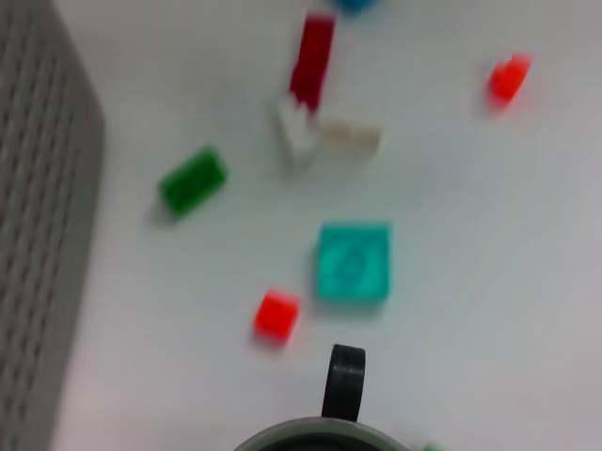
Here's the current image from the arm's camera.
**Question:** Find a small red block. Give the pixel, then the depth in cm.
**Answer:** (277, 315), 25.8 cm

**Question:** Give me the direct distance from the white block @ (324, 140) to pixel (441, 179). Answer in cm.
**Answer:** 6.2

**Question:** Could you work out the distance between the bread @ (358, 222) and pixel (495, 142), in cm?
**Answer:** no bread visible

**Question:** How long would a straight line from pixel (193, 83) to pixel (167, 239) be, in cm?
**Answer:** 9.1

